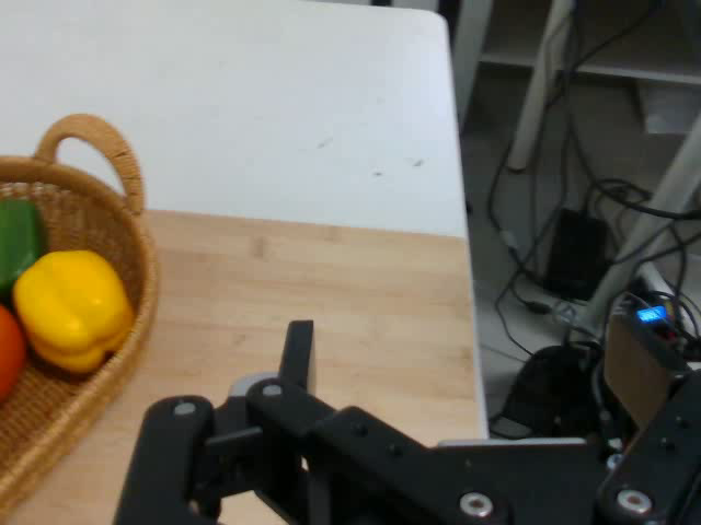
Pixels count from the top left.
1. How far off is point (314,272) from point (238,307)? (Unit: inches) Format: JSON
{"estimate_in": 2.9}
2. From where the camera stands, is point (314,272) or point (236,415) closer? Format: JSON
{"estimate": "point (236,415)"}
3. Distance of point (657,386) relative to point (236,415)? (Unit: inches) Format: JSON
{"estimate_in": 3.7}
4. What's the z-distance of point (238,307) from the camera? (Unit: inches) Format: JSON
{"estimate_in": 21.9}
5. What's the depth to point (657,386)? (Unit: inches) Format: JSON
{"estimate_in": 6.0}
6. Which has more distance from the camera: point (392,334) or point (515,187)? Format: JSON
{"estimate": "point (515,187)"}
